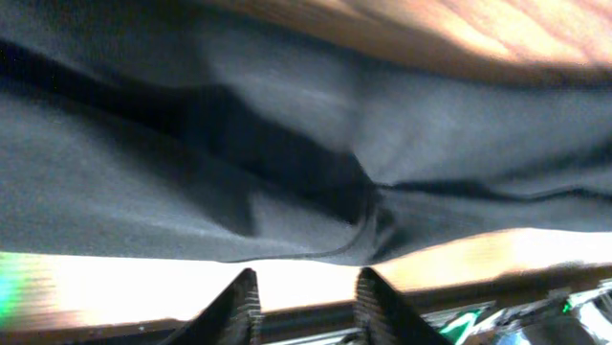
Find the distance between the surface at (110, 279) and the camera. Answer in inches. ~5.6 in
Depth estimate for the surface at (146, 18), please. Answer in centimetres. ~7.3 cm
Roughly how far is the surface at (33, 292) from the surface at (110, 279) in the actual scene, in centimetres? ~2.9 cm
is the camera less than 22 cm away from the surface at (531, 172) yes
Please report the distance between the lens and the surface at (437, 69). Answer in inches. ~4.2 in
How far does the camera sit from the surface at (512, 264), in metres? ~0.307 m
